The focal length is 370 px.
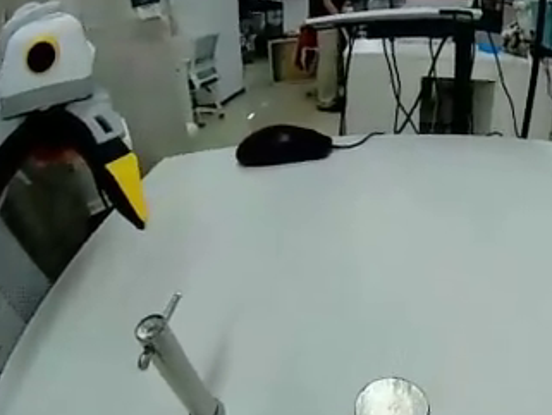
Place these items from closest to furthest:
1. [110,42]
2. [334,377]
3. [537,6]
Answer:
[334,377], [110,42], [537,6]

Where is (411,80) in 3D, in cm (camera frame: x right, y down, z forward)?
(63.8, -66.6, 167.8)

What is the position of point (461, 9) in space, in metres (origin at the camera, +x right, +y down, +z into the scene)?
(0.239, -0.302, 0.425)

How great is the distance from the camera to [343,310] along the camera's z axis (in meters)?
0.202

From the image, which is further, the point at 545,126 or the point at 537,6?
the point at 545,126

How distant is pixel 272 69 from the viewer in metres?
5.220

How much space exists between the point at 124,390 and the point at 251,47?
19.198ft

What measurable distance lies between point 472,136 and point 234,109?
3947 mm

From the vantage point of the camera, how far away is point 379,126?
179.7cm

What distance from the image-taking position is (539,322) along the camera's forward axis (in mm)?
160

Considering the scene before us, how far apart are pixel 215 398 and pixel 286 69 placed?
5.343 metres

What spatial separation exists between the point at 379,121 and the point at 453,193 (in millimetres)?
1582

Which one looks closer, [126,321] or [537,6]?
[126,321]

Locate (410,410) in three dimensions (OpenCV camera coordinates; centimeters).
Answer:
(3.5, 5.6, 8.4)

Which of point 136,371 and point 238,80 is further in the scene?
point 238,80

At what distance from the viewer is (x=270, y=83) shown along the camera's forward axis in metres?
5.384

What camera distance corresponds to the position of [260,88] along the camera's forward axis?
518.5 cm

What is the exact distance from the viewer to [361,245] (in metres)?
0.255

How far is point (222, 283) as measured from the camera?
24.4cm

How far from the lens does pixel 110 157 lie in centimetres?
20.7

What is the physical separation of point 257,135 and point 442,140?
23.4 centimetres

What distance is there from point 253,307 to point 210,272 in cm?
5.3

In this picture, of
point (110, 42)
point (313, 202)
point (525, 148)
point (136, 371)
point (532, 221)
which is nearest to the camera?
point (136, 371)
